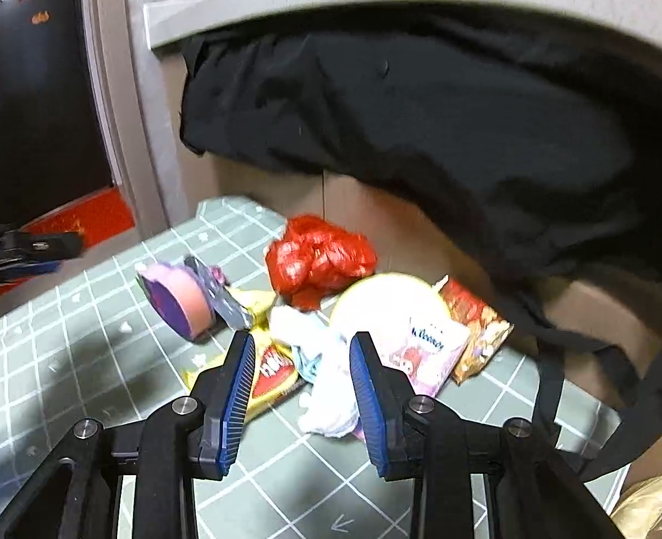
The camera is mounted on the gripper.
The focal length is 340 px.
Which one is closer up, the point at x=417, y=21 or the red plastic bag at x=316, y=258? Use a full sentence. Of the point at x=417, y=21 and the red plastic bag at x=316, y=258, nearest the camera position is the point at x=417, y=21.
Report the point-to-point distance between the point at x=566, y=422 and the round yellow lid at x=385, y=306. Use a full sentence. The direct distance between the point at x=566, y=422 and the round yellow lid at x=385, y=306 works out to 20.1 cm.
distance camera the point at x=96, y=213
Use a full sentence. The point at x=96, y=213 lies at roughly 153.9 cm from the camera.
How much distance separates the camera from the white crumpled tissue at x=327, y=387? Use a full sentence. The camera sees the white crumpled tissue at x=327, y=387 at a depth of 22.2 cm.
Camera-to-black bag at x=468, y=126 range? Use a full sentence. The range from the camera to the black bag at x=468, y=126 is 20.2 cm.
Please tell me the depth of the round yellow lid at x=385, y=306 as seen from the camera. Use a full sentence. From where the picture was taken, the round yellow lid at x=385, y=306 is about 29.2 cm away.
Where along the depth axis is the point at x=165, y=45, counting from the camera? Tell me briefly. The depth of the point at x=165, y=45 is 51.8 cm.
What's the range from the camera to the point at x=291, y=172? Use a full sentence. From the lens, the point at x=291, y=172 is about 40.4 cm away.
